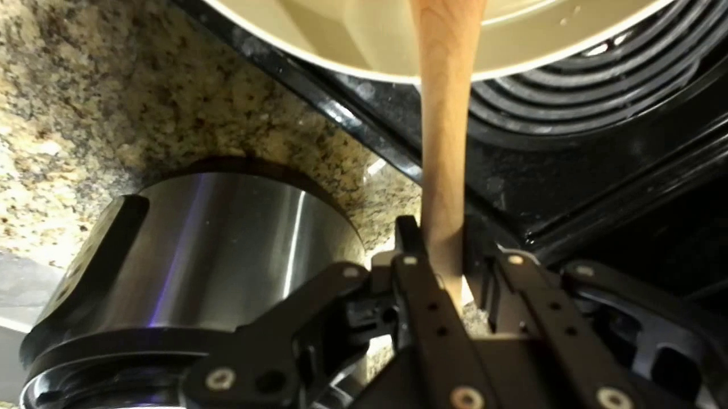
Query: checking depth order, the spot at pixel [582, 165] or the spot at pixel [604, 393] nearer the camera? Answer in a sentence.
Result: In this photo, of the spot at pixel [582, 165] and the spot at pixel [604, 393], the one closer to the camera is the spot at pixel [604, 393].
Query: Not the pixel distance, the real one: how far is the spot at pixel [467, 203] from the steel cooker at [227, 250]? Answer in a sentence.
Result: The spot at pixel [467, 203] and the steel cooker at [227, 250] sit about 18.7 cm from each other.
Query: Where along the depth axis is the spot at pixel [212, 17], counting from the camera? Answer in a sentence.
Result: Measured from the camera, the spot at pixel [212, 17] is 23.0 cm away.
